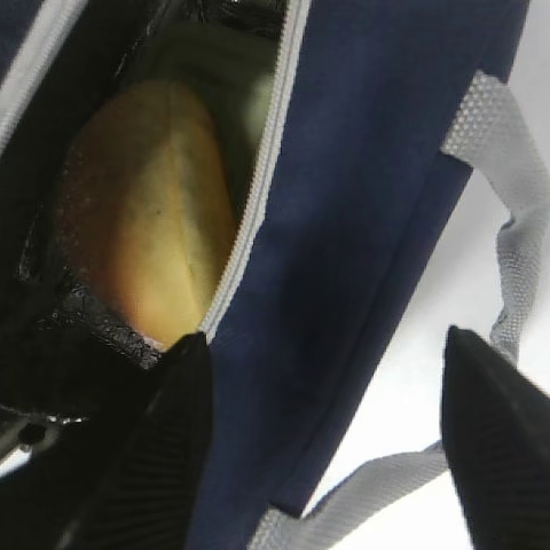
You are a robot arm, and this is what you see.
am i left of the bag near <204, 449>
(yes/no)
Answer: no
